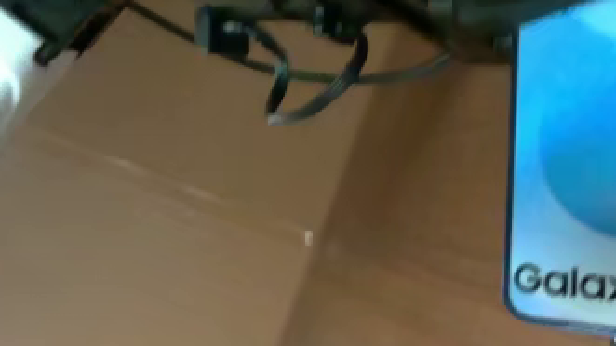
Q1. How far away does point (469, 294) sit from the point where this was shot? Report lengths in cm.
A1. 48.5 cm

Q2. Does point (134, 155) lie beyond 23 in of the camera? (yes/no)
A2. yes

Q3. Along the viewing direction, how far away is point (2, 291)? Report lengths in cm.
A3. 85.3 cm

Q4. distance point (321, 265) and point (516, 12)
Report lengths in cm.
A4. 73.4 cm

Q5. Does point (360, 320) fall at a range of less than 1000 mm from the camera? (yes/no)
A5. yes

